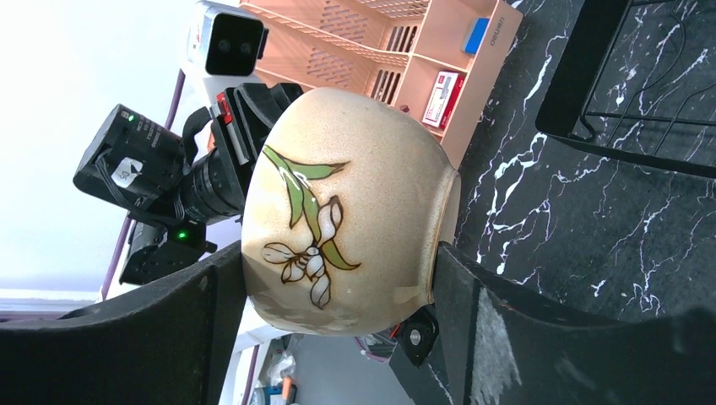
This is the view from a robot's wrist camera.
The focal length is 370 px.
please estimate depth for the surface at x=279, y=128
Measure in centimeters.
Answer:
13.0 centimeters
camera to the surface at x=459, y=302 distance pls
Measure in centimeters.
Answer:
10.7 centimeters
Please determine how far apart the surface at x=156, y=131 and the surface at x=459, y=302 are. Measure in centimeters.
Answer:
25.2 centimeters
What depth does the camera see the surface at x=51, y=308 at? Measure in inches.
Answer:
25.4 inches
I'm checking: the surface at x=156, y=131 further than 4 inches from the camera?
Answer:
yes
